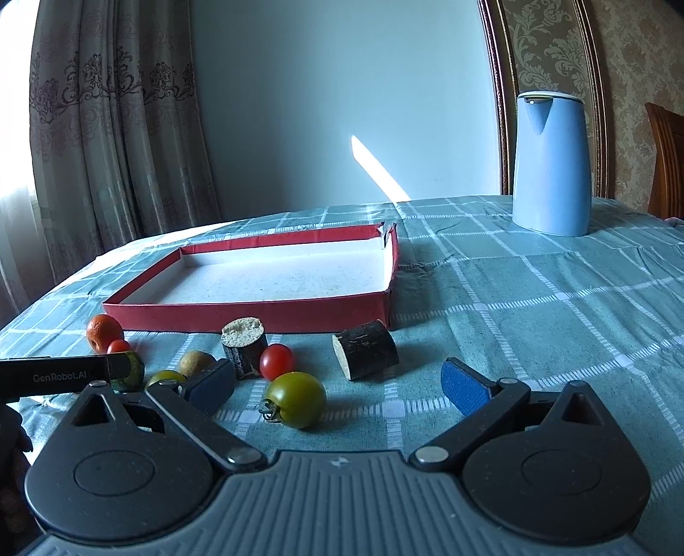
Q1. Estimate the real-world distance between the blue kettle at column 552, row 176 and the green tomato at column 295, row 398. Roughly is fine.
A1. 47 centimeters

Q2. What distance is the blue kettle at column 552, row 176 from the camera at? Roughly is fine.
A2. 39 centimeters

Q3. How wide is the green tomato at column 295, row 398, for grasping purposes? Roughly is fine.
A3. 3 centimeters

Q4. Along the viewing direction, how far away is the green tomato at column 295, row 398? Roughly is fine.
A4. 16 centimeters

